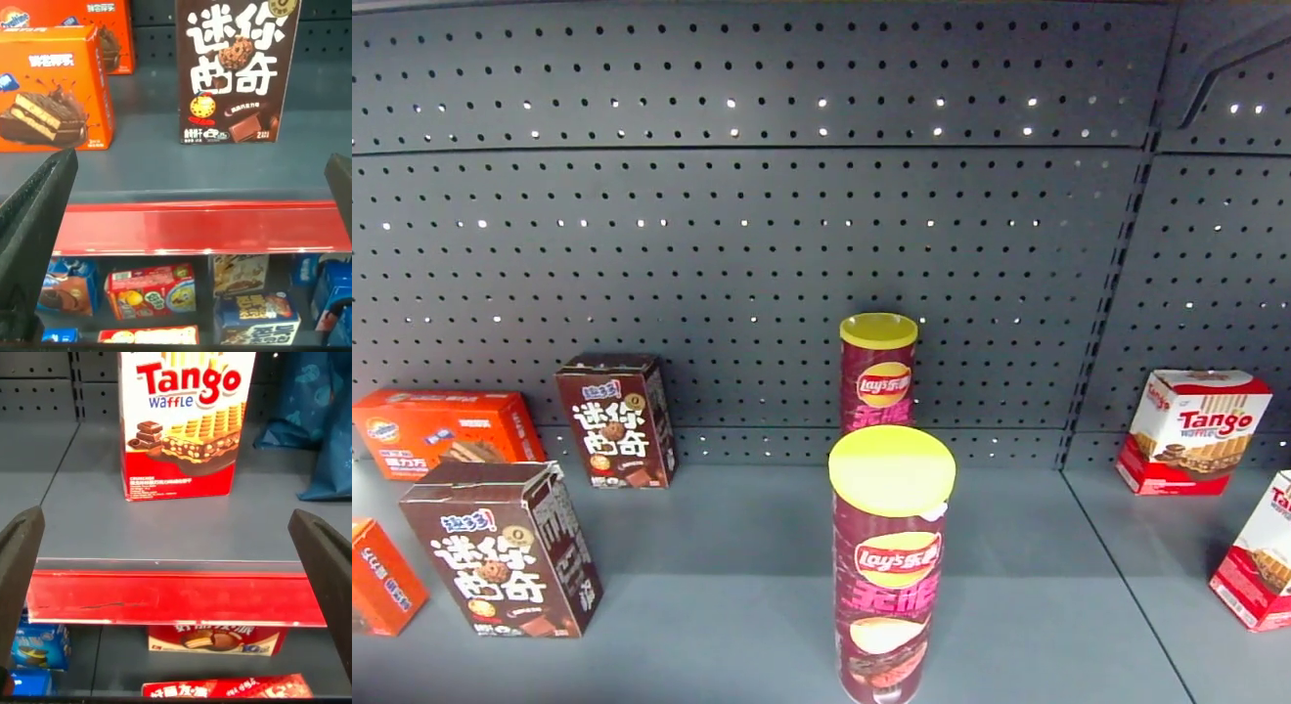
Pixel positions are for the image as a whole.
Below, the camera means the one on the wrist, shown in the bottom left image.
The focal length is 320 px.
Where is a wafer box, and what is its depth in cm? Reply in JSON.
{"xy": [182, 422], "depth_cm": 29.0}
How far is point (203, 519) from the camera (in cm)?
30.6
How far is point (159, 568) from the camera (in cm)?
26.5
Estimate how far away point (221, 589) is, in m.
0.27
